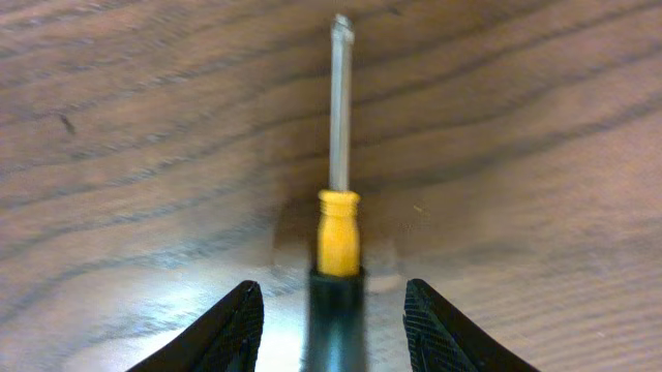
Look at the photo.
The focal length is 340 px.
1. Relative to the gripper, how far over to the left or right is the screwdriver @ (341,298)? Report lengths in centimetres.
right by 0.4 centimeters
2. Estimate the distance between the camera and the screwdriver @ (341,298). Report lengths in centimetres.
~10.2 centimeters
